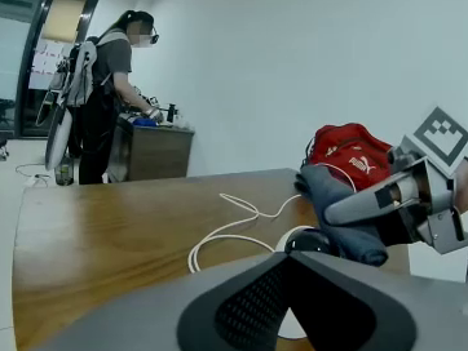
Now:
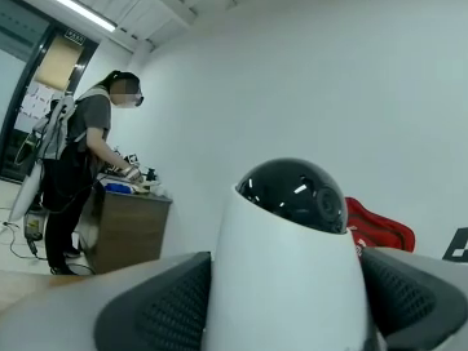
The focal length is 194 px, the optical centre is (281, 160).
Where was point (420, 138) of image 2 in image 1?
[429, 77]
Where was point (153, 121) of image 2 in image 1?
[167, 58]
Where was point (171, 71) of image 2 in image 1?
[181, 6]
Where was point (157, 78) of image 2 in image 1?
[167, 14]
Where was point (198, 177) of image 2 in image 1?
[218, 108]
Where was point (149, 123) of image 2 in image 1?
[163, 60]
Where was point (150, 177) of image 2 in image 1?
[172, 112]
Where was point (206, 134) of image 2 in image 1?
[224, 67]
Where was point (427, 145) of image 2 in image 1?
[434, 84]
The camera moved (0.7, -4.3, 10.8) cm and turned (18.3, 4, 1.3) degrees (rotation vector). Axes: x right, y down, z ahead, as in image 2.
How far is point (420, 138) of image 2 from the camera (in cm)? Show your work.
In image 1: (429, 77)
Lens distortion: too large to triangulate
Depth ≈ 70.1 cm
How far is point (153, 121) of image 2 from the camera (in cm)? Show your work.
In image 1: (167, 58)
Lens distortion: too large to triangulate
Depth ≈ 181.9 cm
